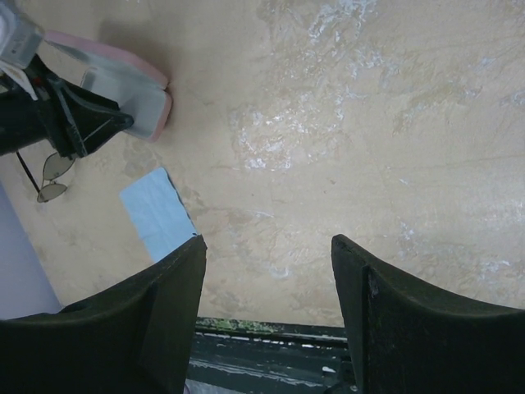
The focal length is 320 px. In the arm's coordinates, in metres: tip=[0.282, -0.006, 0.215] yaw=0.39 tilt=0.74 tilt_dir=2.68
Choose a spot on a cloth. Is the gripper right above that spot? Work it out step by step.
Cloth: pixel (154, 208)
Where the gripper would land: (375, 153)
Error right in the picture ≈ -0.327 m
Error up in the picture ≈ -0.121 m
Picture right, in the arm's axes = (cos(yaw), sin(yaw)) = (cos(0.39), sin(0.39)) = (0.925, 0.380)
Picture up, in the arm's axes = (-sin(yaw), cos(yaw)) = (-0.380, 0.925)
Move = error right × picture right + error up × picture up = -0.327 × (0.925, 0.380) + (-0.121) × (-0.380, 0.925) = (-0.256, -0.236) m
Goal = tip + move = (0.282, -0.006) + (-0.256, -0.236) = (0.026, -0.242) m
Distance to move = √((-0.256)² + (-0.236)²) = 0.348 m
Lined up (within 0.02 m)? 0.348 ≥ 0.02, so no
